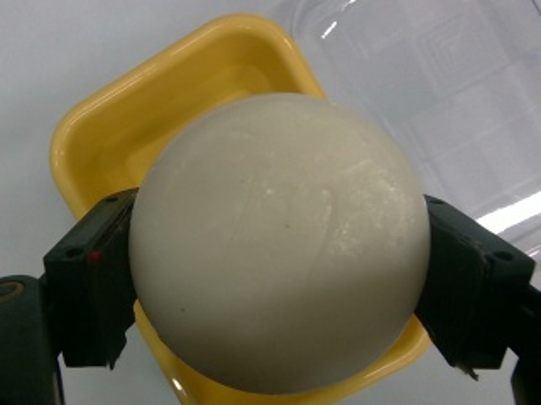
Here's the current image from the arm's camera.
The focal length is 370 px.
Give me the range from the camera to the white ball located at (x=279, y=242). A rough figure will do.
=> 7 cm
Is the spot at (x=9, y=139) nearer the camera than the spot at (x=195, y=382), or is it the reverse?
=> the spot at (x=195, y=382)
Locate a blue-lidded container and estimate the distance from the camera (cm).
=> not visible
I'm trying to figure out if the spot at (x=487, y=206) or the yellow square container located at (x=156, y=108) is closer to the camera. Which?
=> the yellow square container located at (x=156, y=108)
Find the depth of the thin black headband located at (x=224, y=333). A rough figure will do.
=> thin black headband not found
